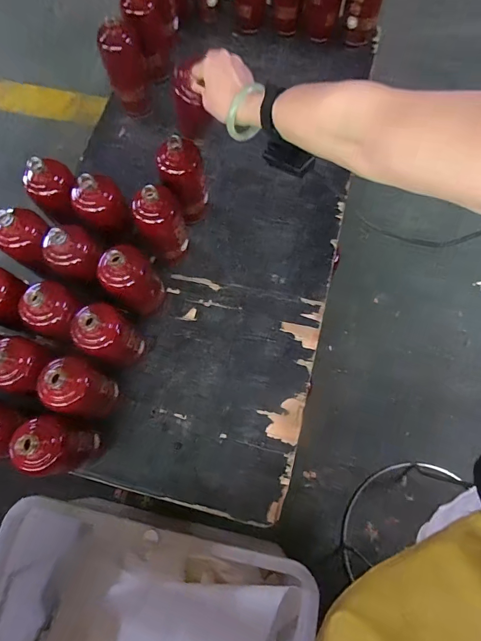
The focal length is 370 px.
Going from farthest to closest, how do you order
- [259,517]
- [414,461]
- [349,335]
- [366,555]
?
[349,335]
[414,461]
[366,555]
[259,517]

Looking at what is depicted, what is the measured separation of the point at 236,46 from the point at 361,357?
35.90 inches

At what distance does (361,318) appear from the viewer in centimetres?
106.8

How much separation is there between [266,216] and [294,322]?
0.243m

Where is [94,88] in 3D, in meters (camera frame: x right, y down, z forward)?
(-0.602, -0.956, 1.516)

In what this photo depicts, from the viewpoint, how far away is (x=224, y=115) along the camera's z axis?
0.556 m

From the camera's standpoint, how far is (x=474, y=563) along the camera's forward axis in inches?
13.87

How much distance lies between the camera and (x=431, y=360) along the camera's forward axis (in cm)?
104.3

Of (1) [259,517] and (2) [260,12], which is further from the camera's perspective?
(2) [260,12]

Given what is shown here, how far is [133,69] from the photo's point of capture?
79.1 centimetres

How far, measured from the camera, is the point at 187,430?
0.655 m

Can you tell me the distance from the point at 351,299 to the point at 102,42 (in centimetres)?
84.0

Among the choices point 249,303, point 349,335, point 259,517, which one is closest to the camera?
point 259,517

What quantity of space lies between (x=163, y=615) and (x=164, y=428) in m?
0.369

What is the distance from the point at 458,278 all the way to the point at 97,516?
111.0cm

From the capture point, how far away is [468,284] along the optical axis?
107.9cm

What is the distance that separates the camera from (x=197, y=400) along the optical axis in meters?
0.671

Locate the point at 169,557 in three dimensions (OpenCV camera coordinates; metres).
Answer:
(-0.140, 0.470, 0.724)

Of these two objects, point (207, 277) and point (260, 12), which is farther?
point (260, 12)

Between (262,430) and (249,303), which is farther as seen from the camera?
(249,303)

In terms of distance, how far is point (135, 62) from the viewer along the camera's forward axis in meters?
0.784

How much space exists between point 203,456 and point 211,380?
134 mm

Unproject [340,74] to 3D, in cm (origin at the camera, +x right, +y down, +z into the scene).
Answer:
(27.3, -66.9, 99.9)
